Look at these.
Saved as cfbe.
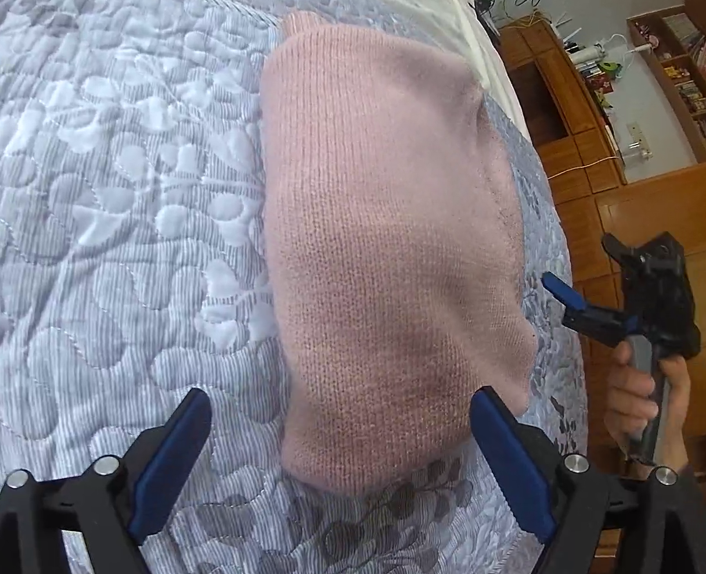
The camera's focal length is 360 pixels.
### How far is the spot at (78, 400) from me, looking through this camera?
3.9 in

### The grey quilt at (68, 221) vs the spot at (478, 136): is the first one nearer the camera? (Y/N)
Y

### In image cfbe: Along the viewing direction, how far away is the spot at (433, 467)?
8.2 in

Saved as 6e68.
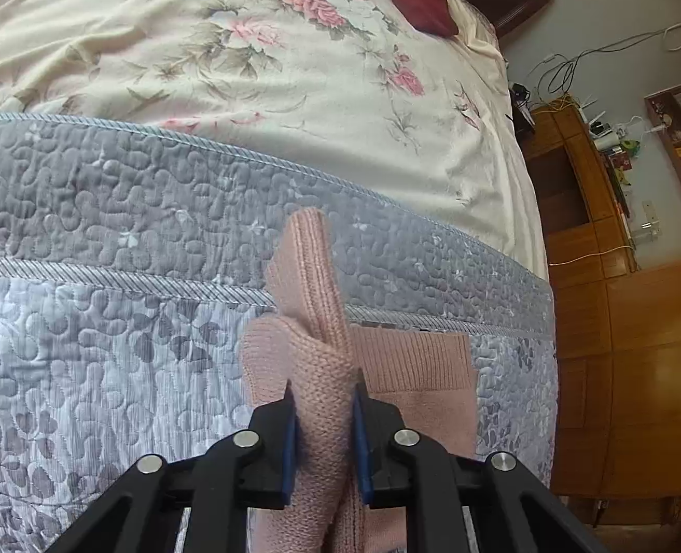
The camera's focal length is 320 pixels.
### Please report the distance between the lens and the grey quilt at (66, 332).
7.5 in

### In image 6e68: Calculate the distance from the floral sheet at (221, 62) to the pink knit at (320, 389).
16.9 in

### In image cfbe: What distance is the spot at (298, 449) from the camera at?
5.3 in

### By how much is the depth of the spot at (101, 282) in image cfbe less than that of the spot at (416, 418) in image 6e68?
8.9 in

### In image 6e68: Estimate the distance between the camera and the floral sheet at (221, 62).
13.2 in

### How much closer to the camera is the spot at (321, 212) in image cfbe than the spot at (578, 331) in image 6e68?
46.2 in

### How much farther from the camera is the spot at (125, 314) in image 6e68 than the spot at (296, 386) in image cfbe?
3.8 in

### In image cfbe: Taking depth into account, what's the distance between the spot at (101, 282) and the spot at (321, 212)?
3.7 in

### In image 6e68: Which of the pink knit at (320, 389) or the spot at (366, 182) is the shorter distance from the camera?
the pink knit at (320, 389)

